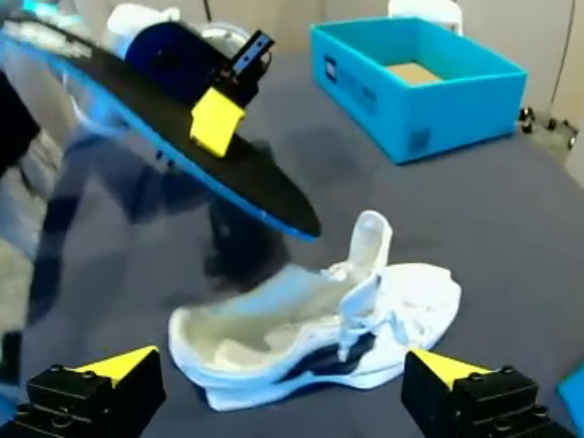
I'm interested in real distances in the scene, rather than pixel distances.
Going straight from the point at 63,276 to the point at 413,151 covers 593 mm.
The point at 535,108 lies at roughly 1874 mm from the camera.
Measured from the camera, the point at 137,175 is 585 mm away.
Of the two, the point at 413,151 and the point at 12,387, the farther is the point at 12,387.
